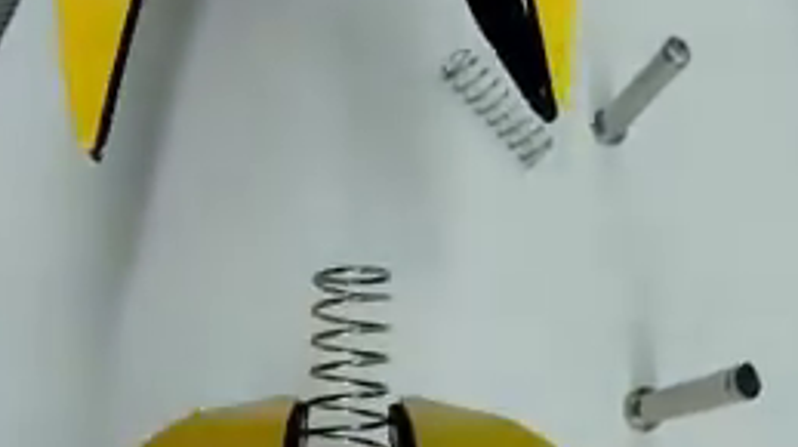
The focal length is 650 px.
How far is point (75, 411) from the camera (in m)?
0.176
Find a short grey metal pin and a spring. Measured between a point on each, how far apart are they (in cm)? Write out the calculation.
Short grey metal pin: pixel (611, 124), depth ≈ 25.0 cm
Spring: pixel (479, 81), depth ≈ 26.4 cm
Offset across the image ≈ 5.7 cm
Depth offset = 26.4 − 25.0 = 1.4 cm
Straight-line distance = √(offset across the image² + depth offset²) = √(5.7² + 1.4²) = 5.9 cm
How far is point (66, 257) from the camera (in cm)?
20.1
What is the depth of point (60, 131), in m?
0.224
